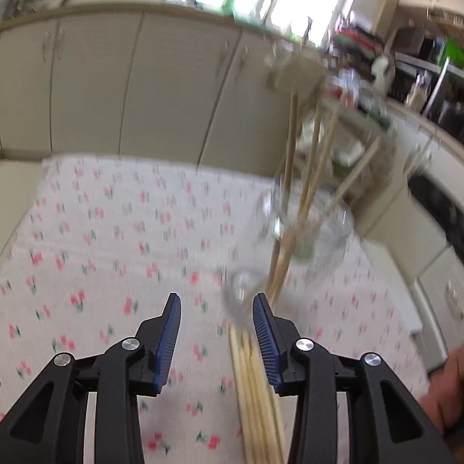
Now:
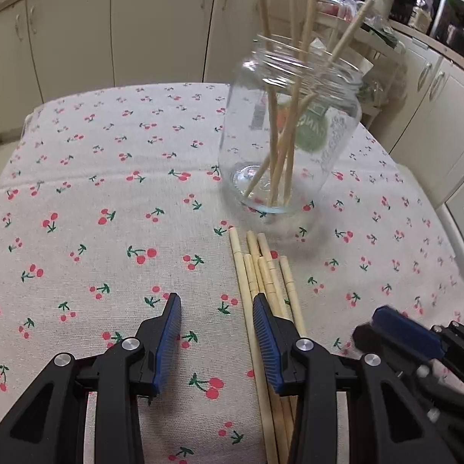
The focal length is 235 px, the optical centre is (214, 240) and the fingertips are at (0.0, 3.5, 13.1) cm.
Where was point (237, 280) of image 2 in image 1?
[233, 370]
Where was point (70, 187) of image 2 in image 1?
[95, 270]
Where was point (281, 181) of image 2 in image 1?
[272, 295]
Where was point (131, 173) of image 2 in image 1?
[149, 266]
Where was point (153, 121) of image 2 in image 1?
[167, 212]
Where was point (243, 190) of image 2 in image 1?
[242, 299]
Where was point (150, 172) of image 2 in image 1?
[165, 269]
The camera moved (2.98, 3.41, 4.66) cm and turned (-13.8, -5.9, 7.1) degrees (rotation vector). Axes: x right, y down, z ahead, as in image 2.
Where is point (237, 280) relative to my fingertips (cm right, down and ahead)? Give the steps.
Match in image 1: (233, 370)
Lens distortion: too large to triangulate
Depth ≈ 14.2 cm
Right of the camera = (x - centre x) * depth / focal length = (237 - 214) * 14.2 / 235 = 1.4 cm
Down from the camera = (y - centre y) * depth / focal length = (280 - 240) * 14.2 / 235 = 2.4 cm
Offset = (right, down, depth) - fingertips = (1.4, 2.4, 14.2) - (0.0, 3.5, 13.1) = (1.4, -1.1, 1.1) cm
If I closed now, would that point be between the fingertips? maybe
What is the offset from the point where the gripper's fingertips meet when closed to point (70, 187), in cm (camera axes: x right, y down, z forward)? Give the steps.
Match in image 1: (95, 270)
Lens distortion: too large to triangulate
Depth ≈ 16.2 cm
Right of the camera ≈ -11.8 cm
Down from the camera ≈ -4.3 cm
Offset = (right, down, depth) - fingertips = (-11.8, -4.3, 16.2) - (0.0, 3.5, 13.1) = (-11.8, -7.8, 3.1) cm
If I closed now, would that point be between the fingertips? no
